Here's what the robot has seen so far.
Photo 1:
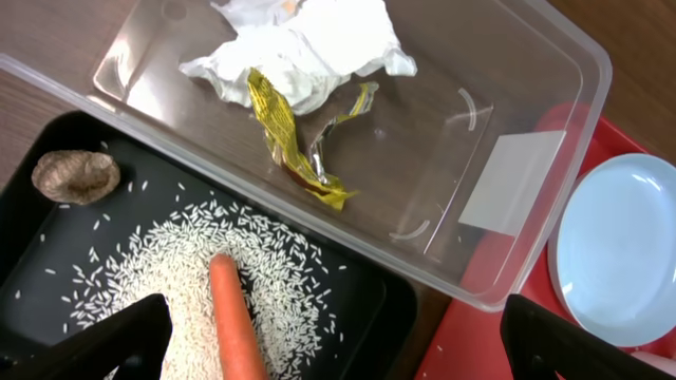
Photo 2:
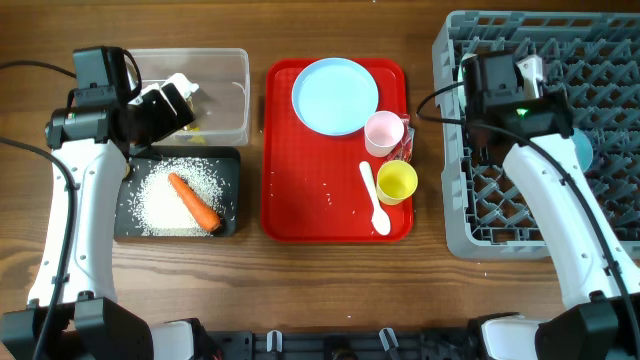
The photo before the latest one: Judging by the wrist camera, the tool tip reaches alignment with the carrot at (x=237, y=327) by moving down.
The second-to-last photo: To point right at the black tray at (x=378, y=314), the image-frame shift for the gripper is down.
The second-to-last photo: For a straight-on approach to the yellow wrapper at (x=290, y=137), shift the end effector 31 millimeters left and 4 millimeters up.
